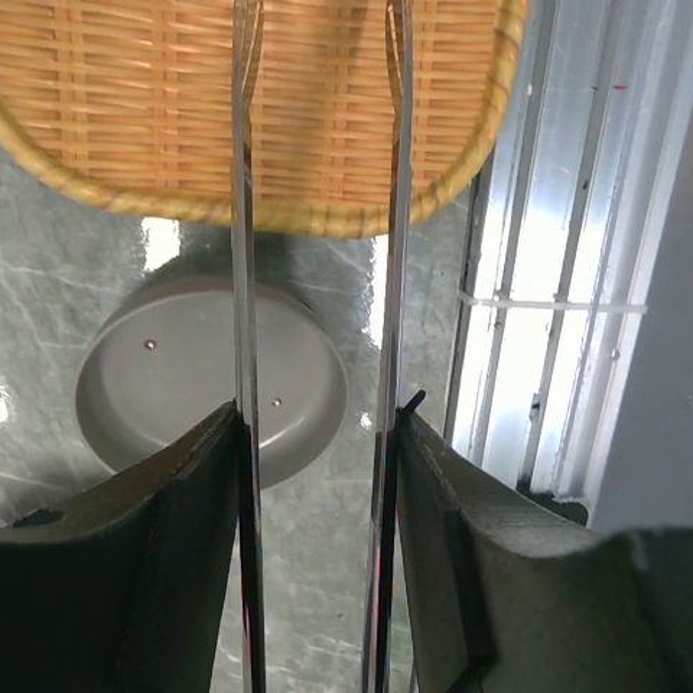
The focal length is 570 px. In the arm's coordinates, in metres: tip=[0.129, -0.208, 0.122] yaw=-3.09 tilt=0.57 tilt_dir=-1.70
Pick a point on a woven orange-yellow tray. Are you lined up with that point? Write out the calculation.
Woven orange-yellow tray: pixel (103, 94)
Where the gripper would land: (307, 335)
Gap right in the image: about -0.073 m
Gap up in the image: about 0.088 m
Image right, in the arm's axes = (cos(yaw), sin(yaw)) = (cos(-3.09), sin(-3.09)) = (-0.999, -0.052)
Image up, in the arm's axes = (-sin(yaw), cos(yaw)) = (0.052, -0.999)
Move = gap right * image right + gap up * image up = -0.073 * (-0.999, -0.052) + 0.088 * (0.052, -0.999) = (0.078, -0.084) m
Goal = tip + move = (0.129, -0.208) + (0.078, -0.084) = (0.207, -0.292) m
Length of the move = sqrt(0.078^2 + (-0.084)^2) = 0.115 m
Lined up (within 0.02 m)? 0.115 >= 0.02, so no
